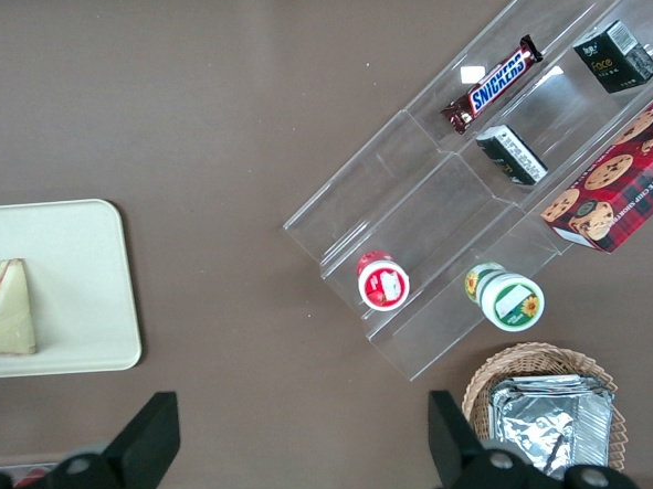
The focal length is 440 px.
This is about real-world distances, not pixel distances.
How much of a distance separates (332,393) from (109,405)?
1.127 ft

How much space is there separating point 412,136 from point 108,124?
1.358 ft

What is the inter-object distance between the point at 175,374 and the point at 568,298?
587 millimetres

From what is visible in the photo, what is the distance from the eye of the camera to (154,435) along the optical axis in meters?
0.124

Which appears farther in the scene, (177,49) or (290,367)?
(290,367)

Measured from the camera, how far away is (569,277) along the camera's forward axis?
24.24 inches

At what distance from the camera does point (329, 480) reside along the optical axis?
2.242 feet

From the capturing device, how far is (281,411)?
0.669m

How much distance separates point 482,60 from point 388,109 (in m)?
0.134

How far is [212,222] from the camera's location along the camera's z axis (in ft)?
2.053

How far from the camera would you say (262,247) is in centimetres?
62.9

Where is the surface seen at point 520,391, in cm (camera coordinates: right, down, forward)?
(26.4, 20.0, 59.4)

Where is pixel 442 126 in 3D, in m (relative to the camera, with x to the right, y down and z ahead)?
(0.155, -0.159, 0.585)

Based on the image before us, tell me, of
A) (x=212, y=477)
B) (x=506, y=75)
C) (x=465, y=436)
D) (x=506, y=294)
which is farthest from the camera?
(x=212, y=477)

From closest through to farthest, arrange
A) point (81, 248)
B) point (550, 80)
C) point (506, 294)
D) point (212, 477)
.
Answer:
point (506, 294)
point (550, 80)
point (81, 248)
point (212, 477)

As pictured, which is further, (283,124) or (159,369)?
(159,369)

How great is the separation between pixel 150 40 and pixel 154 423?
1.937ft

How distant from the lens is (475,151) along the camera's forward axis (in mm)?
593

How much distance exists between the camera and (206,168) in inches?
24.10

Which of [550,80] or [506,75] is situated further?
[550,80]

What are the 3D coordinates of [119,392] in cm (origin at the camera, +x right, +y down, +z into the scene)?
(-31.6, 22.7, 68.0)

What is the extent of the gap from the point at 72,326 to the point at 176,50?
42.6cm

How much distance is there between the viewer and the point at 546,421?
59.2cm
